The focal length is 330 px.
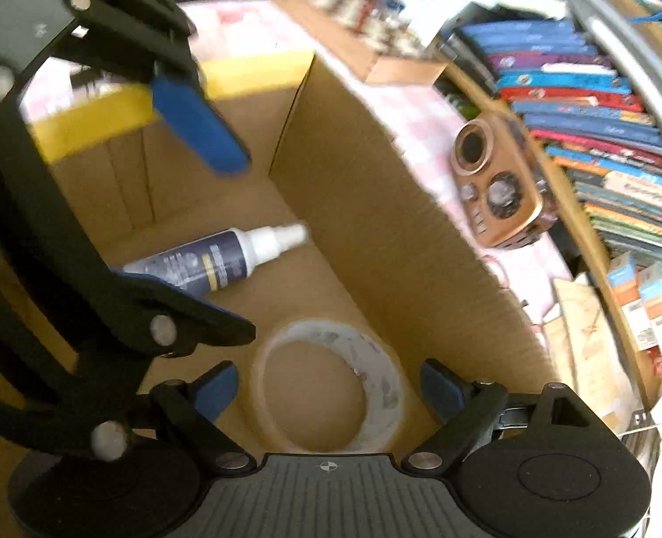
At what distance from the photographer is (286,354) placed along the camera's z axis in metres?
0.202

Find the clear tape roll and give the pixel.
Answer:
(329,385)

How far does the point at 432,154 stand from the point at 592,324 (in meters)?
0.309

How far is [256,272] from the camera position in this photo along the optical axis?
21.9cm

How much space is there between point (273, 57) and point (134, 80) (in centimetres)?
7.3

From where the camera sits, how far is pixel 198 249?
0.579 feet

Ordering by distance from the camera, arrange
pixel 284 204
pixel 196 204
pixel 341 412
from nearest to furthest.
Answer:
pixel 341 412 → pixel 196 204 → pixel 284 204

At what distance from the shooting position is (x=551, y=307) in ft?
1.064

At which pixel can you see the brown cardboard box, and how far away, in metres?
(373, 210), 0.177 metres

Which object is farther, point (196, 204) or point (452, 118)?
point (452, 118)

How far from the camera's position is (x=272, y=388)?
19.1 cm

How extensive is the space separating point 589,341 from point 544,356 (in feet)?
0.997

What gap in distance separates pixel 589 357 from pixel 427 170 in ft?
1.015

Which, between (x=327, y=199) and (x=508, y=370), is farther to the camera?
(x=327, y=199)

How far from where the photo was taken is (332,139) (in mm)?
176

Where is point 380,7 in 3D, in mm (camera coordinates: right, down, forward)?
(87, -465, 440)

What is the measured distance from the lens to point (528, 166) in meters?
0.252

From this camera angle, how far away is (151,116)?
126mm

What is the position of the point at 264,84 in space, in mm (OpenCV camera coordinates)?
(-36, -100, 155)
